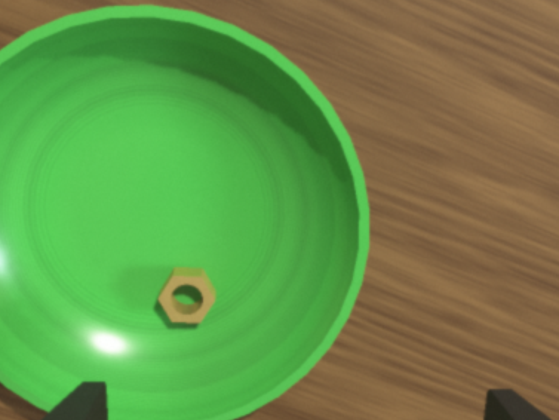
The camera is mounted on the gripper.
### How far is the spot at pixel (398,287) away from the bowl located at (134,198)? Reply in plain English.
0.095 metres or so.

### distance camera the spot at pixel (269,333)
Reply in plain English.
0.233 metres, roughly.

### Are the camera and the bowl located at (134,198) less than 0.6 metres apart?
yes

### Find the depth of the nut located at (183,309). Reply in plain English.
Roughly 0.235 metres from the viewpoint.

### Looking at this photo, what's the depth of the spot at pixel (160,204)? Reply in plain English.
Close to 0.231 metres.

### How far is the spot at pixel (497,37) from me, looking through this camera? Reply in plain English.
Close to 0.227 metres.

### Camera-to-spot at pixel (97,244) range? Reply in plain English.
0.233 metres from the camera.

